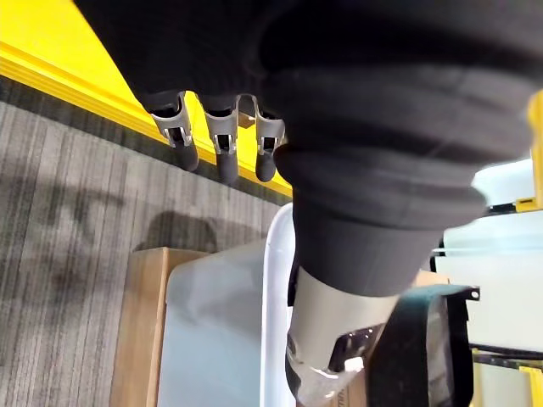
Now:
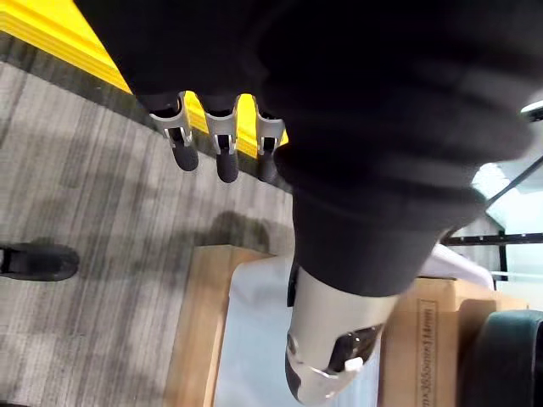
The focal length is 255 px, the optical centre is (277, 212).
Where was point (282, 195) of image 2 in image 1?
[226, 191]
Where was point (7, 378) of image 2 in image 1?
out of view
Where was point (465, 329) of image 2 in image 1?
hidden
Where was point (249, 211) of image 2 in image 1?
[192, 209]
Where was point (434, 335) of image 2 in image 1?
hidden
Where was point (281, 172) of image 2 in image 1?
on the gripper
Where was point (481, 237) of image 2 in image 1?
hidden
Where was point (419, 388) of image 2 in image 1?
hidden
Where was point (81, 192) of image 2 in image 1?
out of view
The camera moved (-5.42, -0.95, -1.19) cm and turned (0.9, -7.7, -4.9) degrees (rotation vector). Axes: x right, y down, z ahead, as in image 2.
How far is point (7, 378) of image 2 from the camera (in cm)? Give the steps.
Same point in image 1: out of view, so can't triangulate
Depth: about 41.4 cm
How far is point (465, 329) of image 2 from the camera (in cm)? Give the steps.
Same point in image 1: hidden, so can't triangulate
Depth: about 21.8 cm
